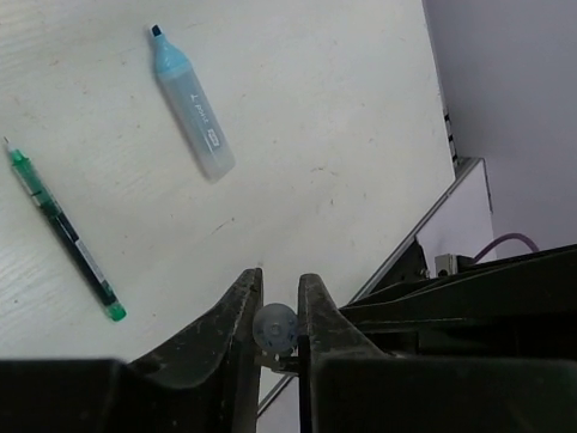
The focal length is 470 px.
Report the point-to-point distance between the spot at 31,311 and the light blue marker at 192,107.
156 mm
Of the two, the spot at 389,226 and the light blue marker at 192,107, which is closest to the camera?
the light blue marker at 192,107
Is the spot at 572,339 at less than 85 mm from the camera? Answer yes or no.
no
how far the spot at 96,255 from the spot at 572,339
251 mm
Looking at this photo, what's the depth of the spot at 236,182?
358 mm
